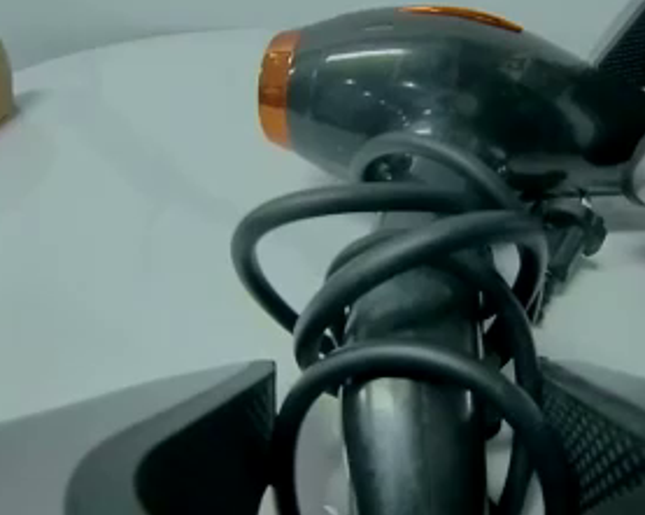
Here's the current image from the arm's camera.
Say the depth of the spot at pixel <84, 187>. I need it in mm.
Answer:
about 221 millimeters
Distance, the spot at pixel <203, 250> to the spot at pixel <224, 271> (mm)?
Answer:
about 20 millimeters
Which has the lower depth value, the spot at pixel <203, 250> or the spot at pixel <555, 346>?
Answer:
the spot at pixel <555, 346>
